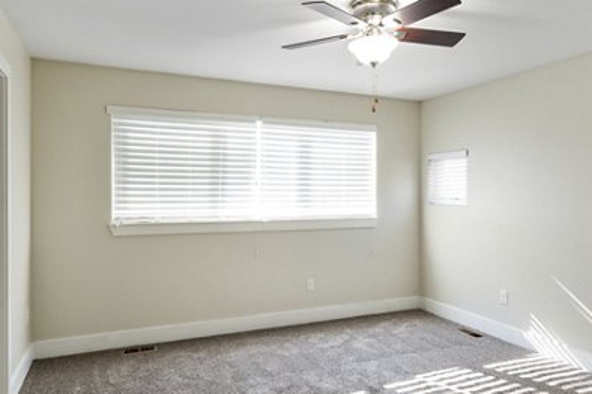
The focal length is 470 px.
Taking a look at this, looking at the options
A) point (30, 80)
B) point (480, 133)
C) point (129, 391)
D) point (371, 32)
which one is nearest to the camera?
point (371, 32)

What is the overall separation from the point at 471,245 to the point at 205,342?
111 inches

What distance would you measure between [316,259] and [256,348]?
1.22m

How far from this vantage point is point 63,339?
3966 mm

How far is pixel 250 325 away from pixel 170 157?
1.81m

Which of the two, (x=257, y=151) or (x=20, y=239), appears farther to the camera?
(x=257, y=151)

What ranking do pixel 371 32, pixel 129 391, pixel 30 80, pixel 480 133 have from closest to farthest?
1. pixel 371 32
2. pixel 129 391
3. pixel 30 80
4. pixel 480 133

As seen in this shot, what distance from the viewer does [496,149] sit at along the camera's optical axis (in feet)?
14.6

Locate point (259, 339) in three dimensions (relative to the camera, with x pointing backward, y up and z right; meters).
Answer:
(-4.39, -1.35, -0.35)

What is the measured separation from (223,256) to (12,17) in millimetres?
2500

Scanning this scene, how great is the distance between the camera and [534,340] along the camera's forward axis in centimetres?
402

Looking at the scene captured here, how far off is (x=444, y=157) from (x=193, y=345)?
326 cm

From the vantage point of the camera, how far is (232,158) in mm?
4612

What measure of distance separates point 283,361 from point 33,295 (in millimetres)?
2134

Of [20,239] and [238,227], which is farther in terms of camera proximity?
[238,227]

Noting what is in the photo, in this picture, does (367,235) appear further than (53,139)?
Yes

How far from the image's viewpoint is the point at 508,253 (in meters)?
4.30

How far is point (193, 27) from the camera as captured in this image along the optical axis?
3216 mm

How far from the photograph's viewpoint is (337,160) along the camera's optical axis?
514cm

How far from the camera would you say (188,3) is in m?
2.83

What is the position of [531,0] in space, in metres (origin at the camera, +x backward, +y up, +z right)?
(-2.70, 1.12, 1.35)

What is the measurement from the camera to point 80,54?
3.82 m

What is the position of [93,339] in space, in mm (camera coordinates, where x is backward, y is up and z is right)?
(-4054, -1239, -1756)
